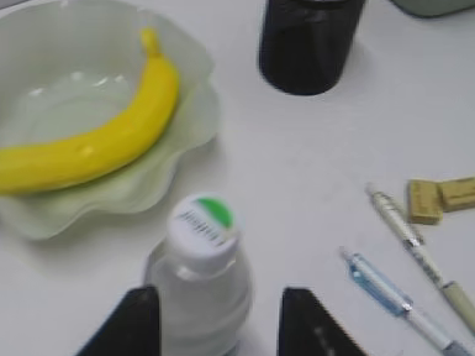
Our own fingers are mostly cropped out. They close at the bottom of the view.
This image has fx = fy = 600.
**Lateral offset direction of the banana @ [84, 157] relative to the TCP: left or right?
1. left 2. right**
1.

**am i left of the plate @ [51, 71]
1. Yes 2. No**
2.

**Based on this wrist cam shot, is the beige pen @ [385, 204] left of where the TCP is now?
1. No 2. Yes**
1.

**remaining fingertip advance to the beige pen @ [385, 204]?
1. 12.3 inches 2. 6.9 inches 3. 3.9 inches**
1.

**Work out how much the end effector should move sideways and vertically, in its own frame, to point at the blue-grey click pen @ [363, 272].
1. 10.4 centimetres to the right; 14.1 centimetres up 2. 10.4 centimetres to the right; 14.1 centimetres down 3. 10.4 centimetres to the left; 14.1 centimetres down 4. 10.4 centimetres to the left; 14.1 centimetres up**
2.

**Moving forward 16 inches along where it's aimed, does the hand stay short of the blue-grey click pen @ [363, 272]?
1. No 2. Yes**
1.

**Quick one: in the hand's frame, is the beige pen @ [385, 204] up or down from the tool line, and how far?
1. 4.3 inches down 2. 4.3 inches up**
1.

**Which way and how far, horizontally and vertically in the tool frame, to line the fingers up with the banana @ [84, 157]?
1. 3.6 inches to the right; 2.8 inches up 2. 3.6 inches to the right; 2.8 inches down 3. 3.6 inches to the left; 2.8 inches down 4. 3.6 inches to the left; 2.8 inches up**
3.

